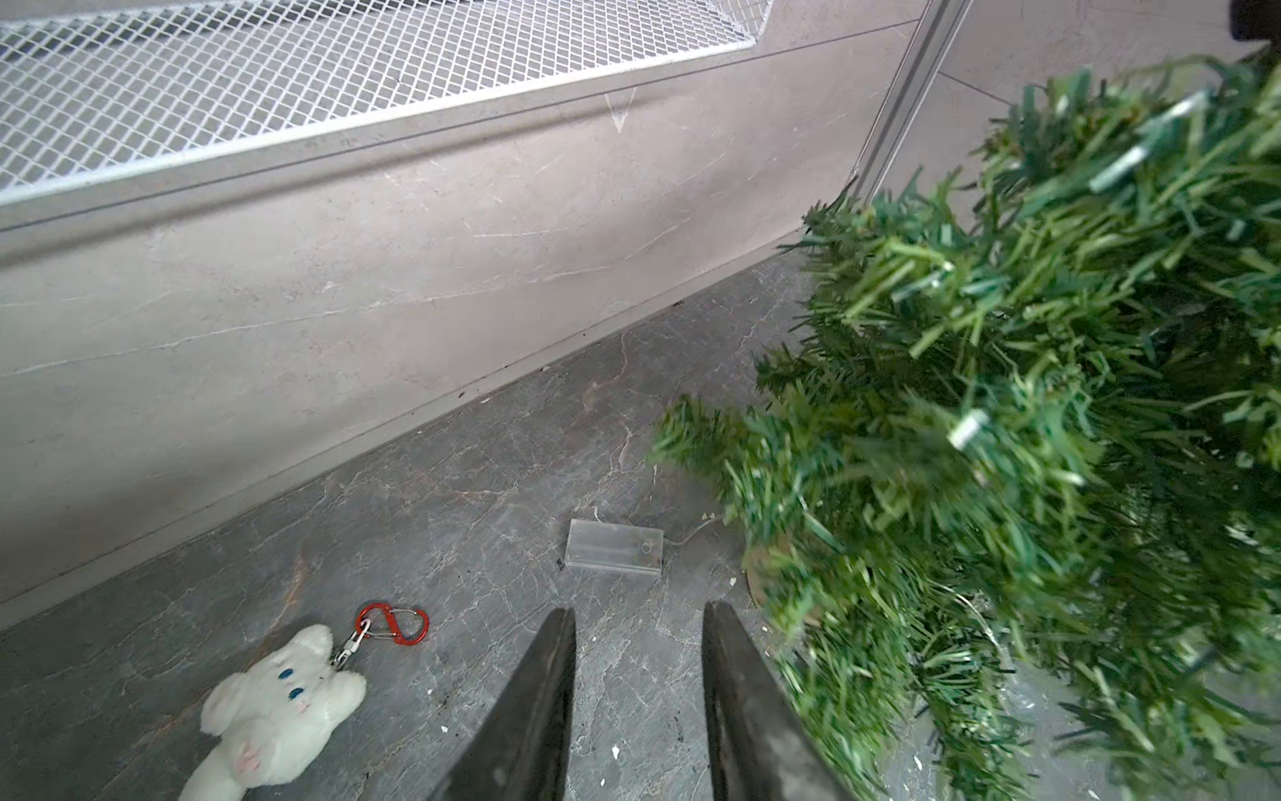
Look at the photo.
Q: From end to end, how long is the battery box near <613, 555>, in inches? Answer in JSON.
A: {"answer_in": 3}
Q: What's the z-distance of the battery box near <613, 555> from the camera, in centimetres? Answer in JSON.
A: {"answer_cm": 37}
